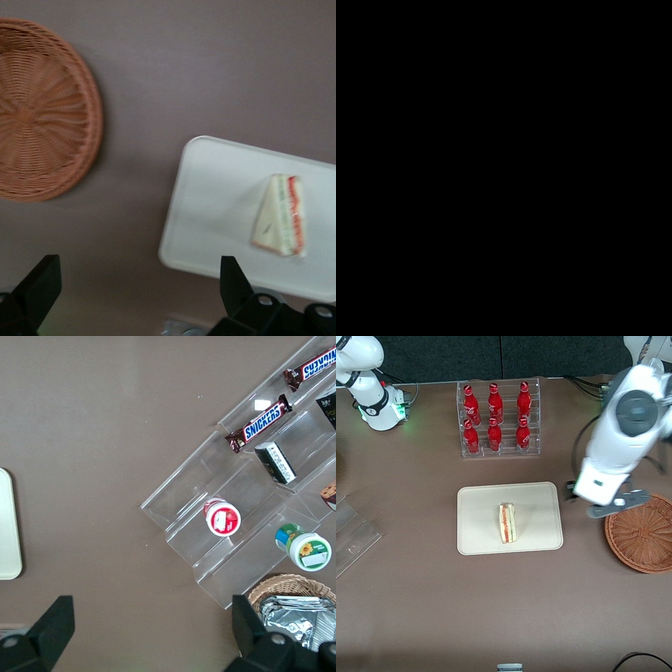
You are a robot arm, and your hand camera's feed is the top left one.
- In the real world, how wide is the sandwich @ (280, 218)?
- about 3.3 inches
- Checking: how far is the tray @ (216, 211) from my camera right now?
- about 20.2 inches
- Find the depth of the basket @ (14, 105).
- about 18.8 inches
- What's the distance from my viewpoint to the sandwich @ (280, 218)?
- about 18.1 inches
